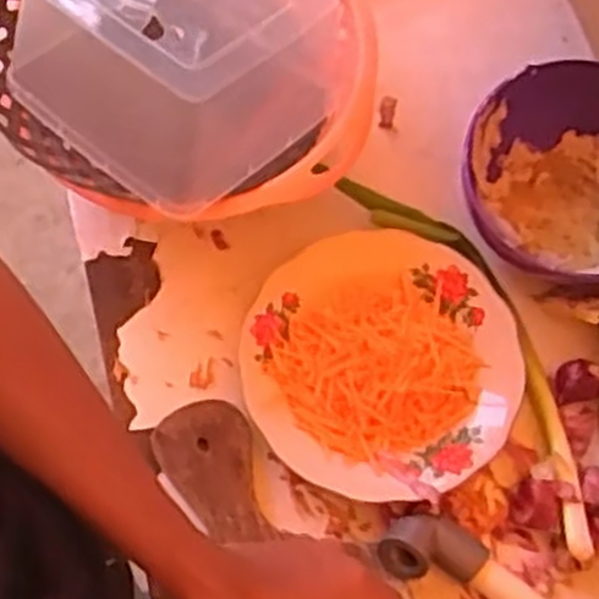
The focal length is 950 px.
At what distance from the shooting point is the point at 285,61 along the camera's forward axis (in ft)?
2.161

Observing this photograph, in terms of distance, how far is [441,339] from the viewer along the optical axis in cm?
64.1

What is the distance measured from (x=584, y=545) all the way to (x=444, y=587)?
0.296ft

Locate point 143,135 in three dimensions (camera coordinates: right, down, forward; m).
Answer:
(-0.103, -0.109, 0.627)

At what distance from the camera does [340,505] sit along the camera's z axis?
2.034ft

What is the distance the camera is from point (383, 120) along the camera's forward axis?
0.722m

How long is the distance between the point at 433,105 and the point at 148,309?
263mm

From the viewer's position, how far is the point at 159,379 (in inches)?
25.27

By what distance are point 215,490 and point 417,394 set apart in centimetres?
14.5

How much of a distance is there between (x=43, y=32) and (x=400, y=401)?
338 millimetres

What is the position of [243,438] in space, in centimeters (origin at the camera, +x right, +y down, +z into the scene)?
(-3.7, 9.2, 62.5)

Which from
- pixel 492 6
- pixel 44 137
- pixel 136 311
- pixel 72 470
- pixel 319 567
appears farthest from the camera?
pixel 492 6

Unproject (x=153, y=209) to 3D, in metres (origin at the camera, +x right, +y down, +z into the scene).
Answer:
(-0.090, -0.055, 0.583)

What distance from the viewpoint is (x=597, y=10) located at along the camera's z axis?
0.757 meters

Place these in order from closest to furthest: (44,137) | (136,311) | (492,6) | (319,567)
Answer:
(319,567) → (44,137) → (136,311) → (492,6)

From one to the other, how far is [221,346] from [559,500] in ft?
0.791

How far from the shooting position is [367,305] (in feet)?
2.153

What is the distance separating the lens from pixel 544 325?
26.22 inches

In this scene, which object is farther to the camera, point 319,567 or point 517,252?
point 517,252

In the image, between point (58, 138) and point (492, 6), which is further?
point (492, 6)

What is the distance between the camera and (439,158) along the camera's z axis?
71.3 centimetres

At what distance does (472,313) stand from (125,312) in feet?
0.781
